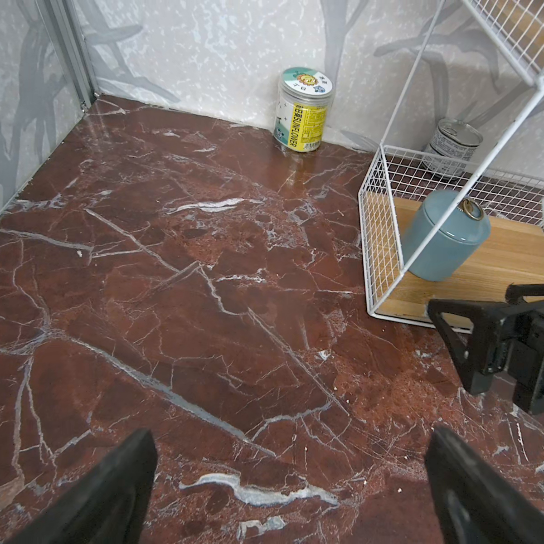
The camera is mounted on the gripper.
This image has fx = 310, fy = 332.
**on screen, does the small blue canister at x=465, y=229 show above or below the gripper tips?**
Above

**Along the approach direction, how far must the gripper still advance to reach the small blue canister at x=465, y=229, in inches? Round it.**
~9 inches

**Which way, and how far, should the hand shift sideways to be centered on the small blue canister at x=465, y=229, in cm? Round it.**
Right 18 centimeters

